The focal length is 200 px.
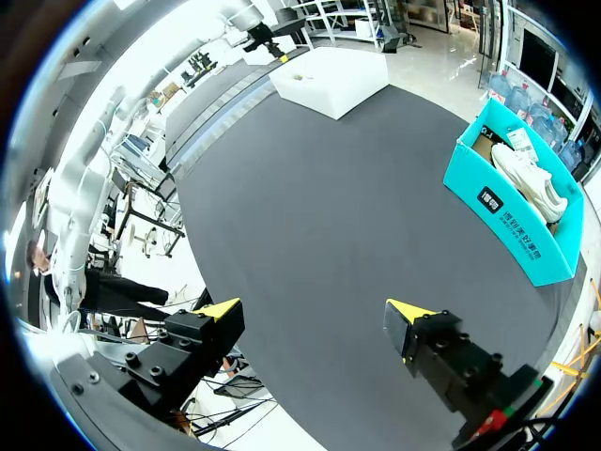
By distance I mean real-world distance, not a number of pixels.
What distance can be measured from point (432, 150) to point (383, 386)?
0.60 meters

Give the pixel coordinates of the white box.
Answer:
(329,80)

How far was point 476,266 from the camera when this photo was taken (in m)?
0.33

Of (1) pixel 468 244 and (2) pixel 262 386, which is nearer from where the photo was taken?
(1) pixel 468 244

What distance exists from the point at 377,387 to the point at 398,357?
85 millimetres

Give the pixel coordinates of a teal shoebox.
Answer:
[526,201]

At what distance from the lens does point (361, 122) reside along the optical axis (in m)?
0.55

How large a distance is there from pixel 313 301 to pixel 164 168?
2.42 m

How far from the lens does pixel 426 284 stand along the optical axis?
359 mm

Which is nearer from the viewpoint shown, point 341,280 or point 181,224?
point 341,280

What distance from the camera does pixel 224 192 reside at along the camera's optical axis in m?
0.64

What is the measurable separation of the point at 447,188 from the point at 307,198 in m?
0.37

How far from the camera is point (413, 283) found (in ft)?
1.21

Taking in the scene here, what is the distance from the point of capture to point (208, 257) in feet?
1.87

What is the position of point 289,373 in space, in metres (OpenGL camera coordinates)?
(-0.059, -0.341, -0.381)

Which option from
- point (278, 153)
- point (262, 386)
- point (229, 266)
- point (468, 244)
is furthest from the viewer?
point (262, 386)

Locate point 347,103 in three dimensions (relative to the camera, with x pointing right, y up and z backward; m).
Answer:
(0.112, 0.426, -0.554)

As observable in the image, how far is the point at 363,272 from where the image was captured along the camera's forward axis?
0.41m

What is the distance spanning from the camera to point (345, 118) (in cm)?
57.8
